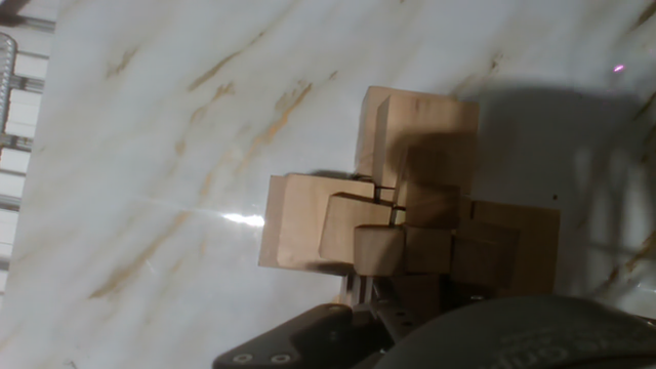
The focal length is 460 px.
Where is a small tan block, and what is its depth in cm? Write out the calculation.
Position in the image: (379, 240)
Endpoints: (378, 274), (380, 225)
Size in the image = sqrt((380 - 378)^2 + (274 - 225)^2) = 49 px
Real size ≈ 2.1 cm
Distance from the camera = focal length * real size / size in the image = 460 * 2.1 / 49 = 19.7 cm
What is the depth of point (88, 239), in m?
0.349
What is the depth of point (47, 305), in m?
0.347
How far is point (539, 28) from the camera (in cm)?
36.3
